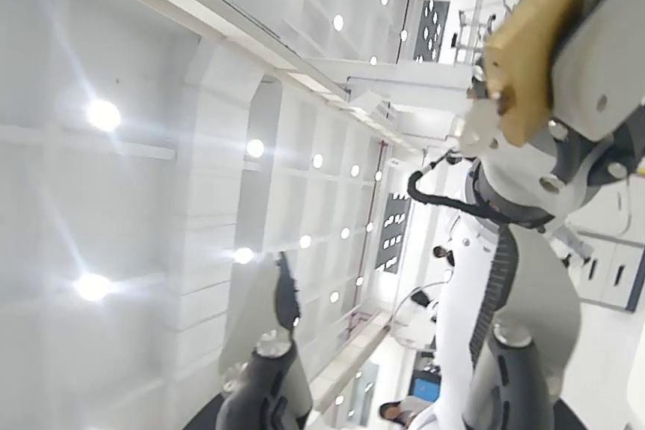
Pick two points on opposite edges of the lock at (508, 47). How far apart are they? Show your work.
True size ~ 2.7 cm
Opposite edges: (484, 42), (550, 58)
Size in pixels = sqrt((550 - 484)**2 + (58 - 42)**2) = 68 px
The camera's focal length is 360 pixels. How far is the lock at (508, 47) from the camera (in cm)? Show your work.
Distance from the camera = focal length * true size / size in pixels = 360 * 2.7 / 68 = 14.3 cm
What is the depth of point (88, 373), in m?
3.644
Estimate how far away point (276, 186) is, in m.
5.337
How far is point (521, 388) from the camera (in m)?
0.083
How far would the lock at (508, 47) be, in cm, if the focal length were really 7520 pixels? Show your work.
Distance from the camera = focal length * true size / size in pixels = 7520 * 2.7 / 68 = 298.6 cm
